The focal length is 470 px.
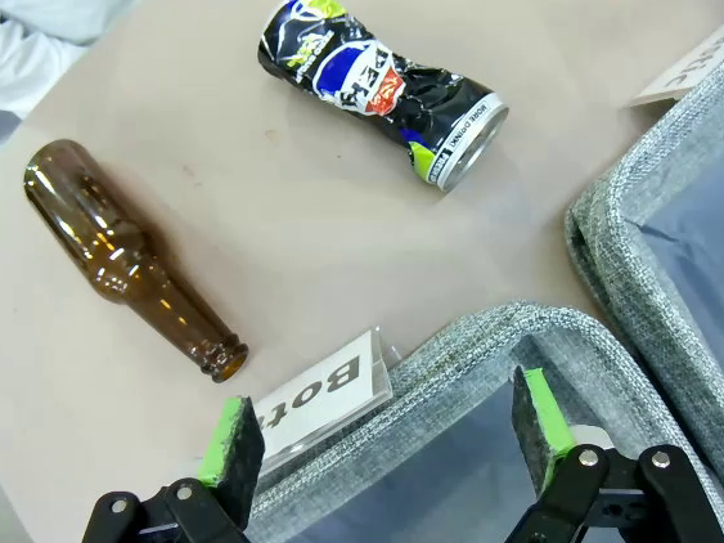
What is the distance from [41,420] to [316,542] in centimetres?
22.6

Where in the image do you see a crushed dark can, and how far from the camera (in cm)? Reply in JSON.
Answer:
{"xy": [376, 84], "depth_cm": 21.7}

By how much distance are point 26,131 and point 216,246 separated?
225 millimetres

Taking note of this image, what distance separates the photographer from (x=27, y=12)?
1.107 ft

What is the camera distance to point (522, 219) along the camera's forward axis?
0.243 metres

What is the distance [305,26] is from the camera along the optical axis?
0.219 metres

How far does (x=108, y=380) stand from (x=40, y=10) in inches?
14.94

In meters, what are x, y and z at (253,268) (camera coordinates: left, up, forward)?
(0.062, 0.002, 0.265)

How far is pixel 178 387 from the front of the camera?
10.50 inches

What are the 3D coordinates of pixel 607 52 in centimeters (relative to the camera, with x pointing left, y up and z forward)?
(-15.4, 13.7, 24.2)

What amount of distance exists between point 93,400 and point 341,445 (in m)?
0.209

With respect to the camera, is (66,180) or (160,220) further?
(160,220)

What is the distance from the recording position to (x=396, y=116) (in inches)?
8.44

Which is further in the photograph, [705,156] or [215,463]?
[705,156]

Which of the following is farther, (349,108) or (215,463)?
(349,108)

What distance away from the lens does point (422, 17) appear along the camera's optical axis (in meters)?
0.262

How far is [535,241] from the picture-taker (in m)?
0.241

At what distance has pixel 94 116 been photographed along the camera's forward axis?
0.972 feet
